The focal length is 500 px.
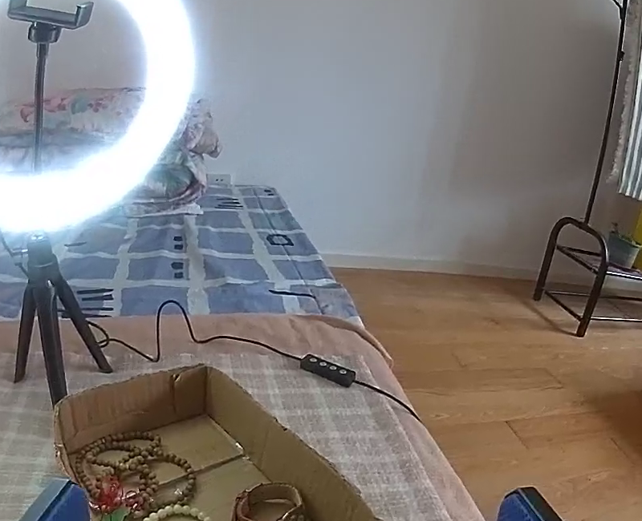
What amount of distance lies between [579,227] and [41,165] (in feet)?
5.934

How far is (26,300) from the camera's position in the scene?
17.72 inches

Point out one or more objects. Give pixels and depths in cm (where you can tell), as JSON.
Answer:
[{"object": "clothes rack", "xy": [595, 284], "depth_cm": 161.6}, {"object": "brown leather watch", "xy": [273, 515], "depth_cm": 36.8}, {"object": "shallow cardboard tray", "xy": [286, 422]}]

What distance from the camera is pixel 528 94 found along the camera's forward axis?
1.875m

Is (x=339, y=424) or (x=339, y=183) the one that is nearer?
(x=339, y=424)

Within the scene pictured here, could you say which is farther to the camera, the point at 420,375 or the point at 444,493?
the point at 420,375

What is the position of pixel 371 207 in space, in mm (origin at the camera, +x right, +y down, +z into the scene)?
(198, -210, 1917)

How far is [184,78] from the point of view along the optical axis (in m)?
0.395

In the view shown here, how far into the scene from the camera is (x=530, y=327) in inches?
65.85

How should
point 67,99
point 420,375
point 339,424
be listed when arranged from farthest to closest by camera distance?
1. point 420,375
2. point 67,99
3. point 339,424

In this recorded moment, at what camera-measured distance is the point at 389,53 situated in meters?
1.713

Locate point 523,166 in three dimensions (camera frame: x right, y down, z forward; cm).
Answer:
(86.9, -42.8, 198.7)

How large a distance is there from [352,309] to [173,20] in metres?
0.576

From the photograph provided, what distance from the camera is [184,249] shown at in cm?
102.1

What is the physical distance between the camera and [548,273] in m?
2.112

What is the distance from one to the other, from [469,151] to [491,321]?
0.699 m

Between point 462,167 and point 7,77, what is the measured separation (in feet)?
5.705

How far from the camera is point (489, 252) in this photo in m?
2.106
